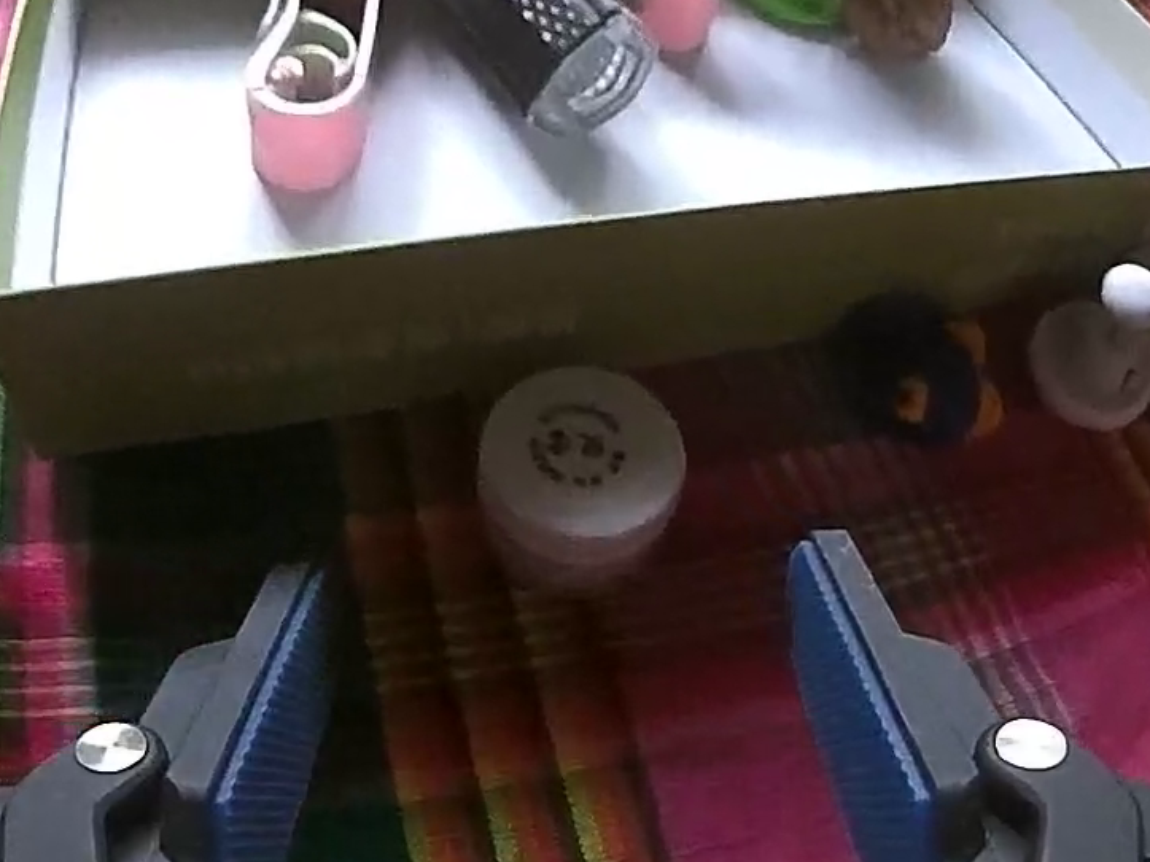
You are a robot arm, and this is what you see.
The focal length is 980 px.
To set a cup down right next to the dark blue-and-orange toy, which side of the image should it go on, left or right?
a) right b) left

a

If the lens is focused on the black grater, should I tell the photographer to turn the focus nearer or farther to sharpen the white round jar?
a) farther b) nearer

b

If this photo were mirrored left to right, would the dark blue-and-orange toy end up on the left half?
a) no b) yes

b

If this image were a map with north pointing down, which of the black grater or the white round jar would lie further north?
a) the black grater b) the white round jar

b

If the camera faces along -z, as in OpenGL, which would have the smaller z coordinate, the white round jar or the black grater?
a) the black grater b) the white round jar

a

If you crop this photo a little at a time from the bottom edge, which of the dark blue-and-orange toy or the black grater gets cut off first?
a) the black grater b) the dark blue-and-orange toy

b

